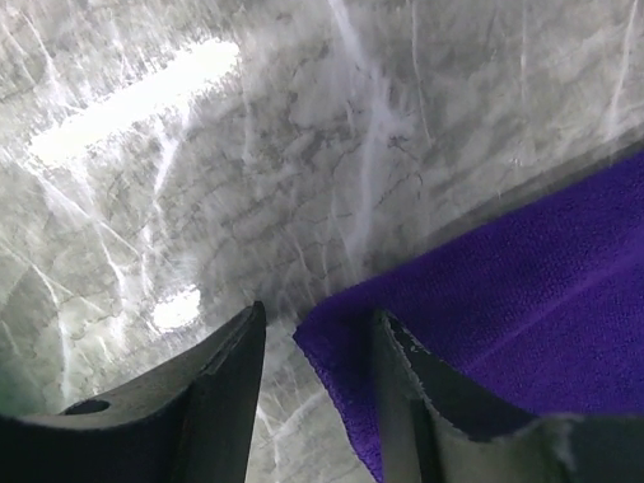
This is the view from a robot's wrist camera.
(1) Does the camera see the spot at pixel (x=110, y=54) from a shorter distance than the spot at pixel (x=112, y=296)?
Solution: Yes
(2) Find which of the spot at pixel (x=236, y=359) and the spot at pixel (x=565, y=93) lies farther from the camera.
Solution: The spot at pixel (x=565, y=93) is more distant.
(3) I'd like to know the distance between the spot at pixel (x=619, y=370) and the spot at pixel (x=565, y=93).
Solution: 9.5 centimeters
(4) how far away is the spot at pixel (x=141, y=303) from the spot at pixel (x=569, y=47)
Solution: It comes to 13.8 centimeters.
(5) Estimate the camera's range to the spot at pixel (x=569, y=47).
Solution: 12.9 centimeters, roughly.
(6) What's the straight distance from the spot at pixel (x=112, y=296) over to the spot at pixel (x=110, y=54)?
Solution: Somewhere around 6.7 centimeters.
